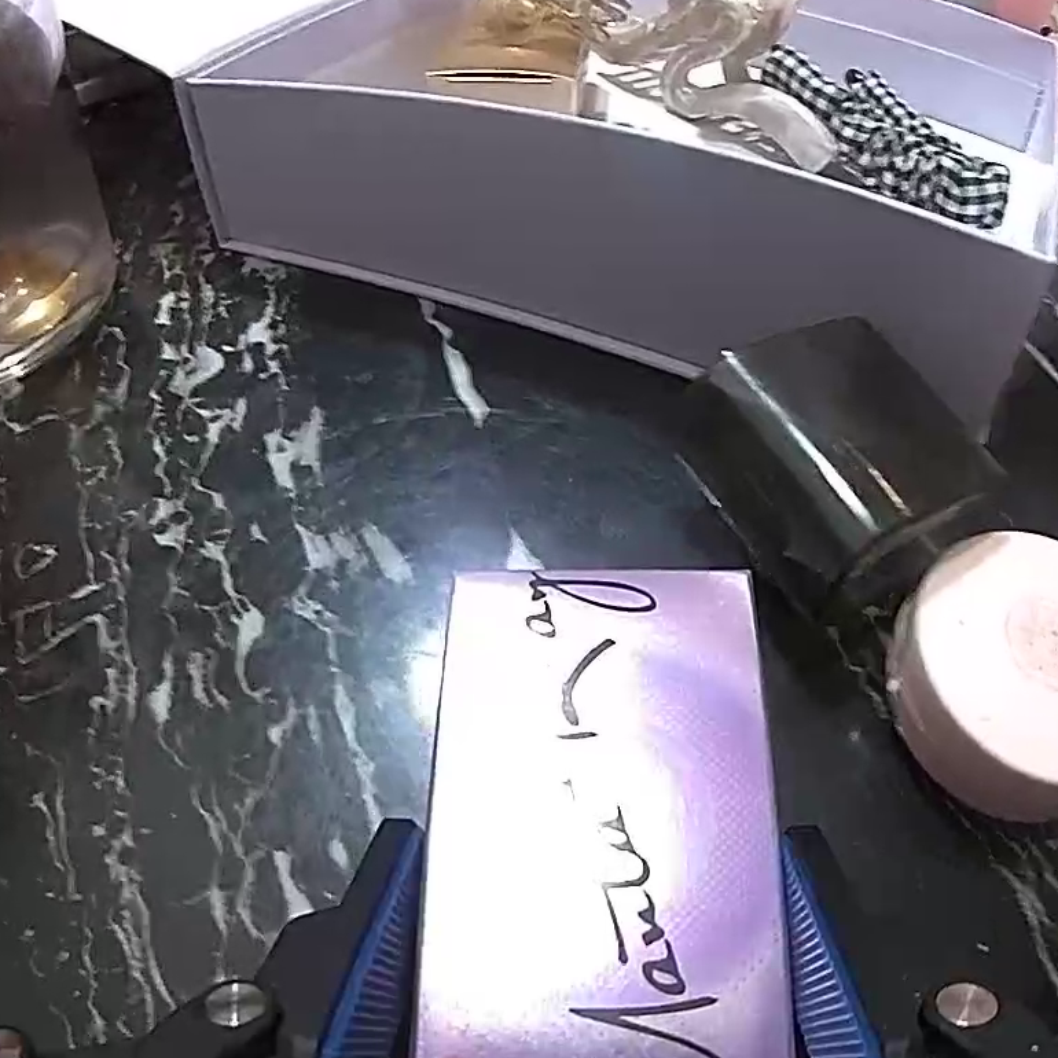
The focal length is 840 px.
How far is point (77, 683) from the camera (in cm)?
14.2
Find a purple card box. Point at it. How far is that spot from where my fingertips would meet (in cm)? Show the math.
Where the fingertips would meet: at (590, 843), depth ≈ 13.1 cm
Purple card box: at (598, 911), depth ≈ 10.6 cm
Forward = object depth − fingertip depth = 10.6 − 13.1 = -2.5 cm
Right of the fingertips ≈ 0.1 cm
Down from the fingertips ≈ 0.3 cm
Distance = √(forward² + right² + down²) = √((-2.5)² + 0.1² + 0.3²) = 2.5 cm
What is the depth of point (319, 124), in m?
0.172
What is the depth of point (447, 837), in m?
0.112
